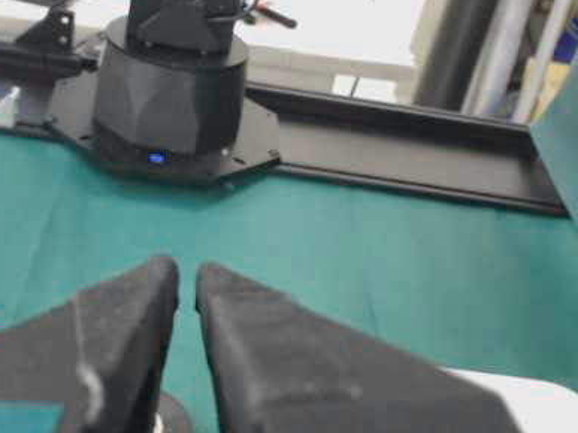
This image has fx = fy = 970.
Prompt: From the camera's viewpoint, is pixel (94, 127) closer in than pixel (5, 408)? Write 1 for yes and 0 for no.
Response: 0

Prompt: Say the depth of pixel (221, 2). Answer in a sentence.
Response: Relative to the camera, pixel (221, 2) sits at a depth of 78.2 cm.

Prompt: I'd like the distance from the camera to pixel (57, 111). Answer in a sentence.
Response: In this image, the depth of pixel (57, 111) is roughly 82.9 cm.

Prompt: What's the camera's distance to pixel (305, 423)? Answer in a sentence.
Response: Pixel (305, 423) sits 8.7 cm from the camera.

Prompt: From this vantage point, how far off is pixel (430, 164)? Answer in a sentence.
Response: Measured from the camera, pixel (430, 164) is 92.9 cm away.

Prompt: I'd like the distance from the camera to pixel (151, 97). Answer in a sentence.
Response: The picture puts pixel (151, 97) at a depth of 78.0 cm.

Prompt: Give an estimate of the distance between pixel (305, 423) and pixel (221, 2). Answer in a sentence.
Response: The 3D distance between pixel (305, 423) and pixel (221, 2) comes to 72.3 cm.

